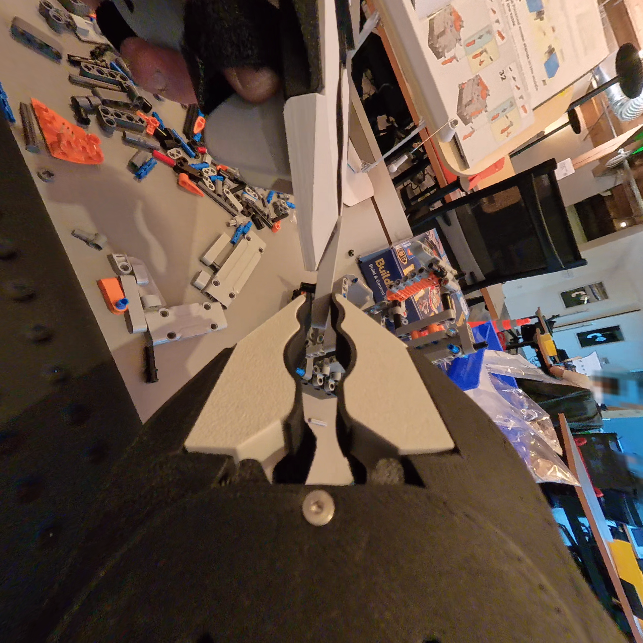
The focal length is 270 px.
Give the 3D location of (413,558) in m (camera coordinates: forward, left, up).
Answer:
(0.043, -0.015, -0.038)

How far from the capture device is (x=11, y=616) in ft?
0.34

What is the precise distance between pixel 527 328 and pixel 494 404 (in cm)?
455.8

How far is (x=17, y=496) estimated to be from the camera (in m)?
0.11

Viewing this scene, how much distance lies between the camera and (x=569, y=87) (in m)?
0.40

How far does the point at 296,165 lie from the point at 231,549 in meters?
0.12

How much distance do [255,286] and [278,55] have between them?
0.18m

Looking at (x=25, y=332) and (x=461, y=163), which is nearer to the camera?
(x=25, y=332)

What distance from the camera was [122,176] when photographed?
0.654ft

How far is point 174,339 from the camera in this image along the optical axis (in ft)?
0.62

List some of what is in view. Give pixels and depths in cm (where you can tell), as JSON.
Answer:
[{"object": "blue bin", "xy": [466, 365], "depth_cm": 43.3}, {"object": "beam", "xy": [329, 264], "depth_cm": 13.0}, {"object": "orange plate", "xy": [66, 139], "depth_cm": 16.7}, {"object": "kit box", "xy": [386, 278]}, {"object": "instruction sheet", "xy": [487, 69], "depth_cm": 36.2}, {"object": "plastic bag", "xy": [521, 428], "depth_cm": 43.2}]

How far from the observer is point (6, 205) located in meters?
0.14

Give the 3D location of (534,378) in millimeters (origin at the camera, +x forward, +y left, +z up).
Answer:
(432, -342, -91)

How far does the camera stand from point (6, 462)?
113mm

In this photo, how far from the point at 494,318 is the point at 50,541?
1849mm

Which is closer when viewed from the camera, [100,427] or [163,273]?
[100,427]

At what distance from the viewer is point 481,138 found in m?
0.38

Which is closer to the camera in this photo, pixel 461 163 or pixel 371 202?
pixel 461 163
